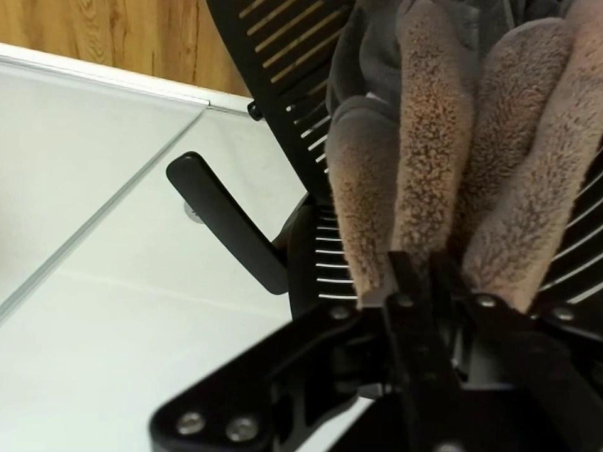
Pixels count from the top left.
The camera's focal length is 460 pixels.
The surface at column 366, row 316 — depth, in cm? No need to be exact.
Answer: 12 cm, roughly.
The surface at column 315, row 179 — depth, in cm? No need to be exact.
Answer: 79 cm, roughly.
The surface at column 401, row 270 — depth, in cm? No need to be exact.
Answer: 15 cm, roughly.
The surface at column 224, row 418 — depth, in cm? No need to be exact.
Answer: 9 cm, roughly.
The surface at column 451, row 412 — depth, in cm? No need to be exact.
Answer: 8 cm, roughly.
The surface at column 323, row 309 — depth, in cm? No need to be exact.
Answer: 12 cm, roughly.
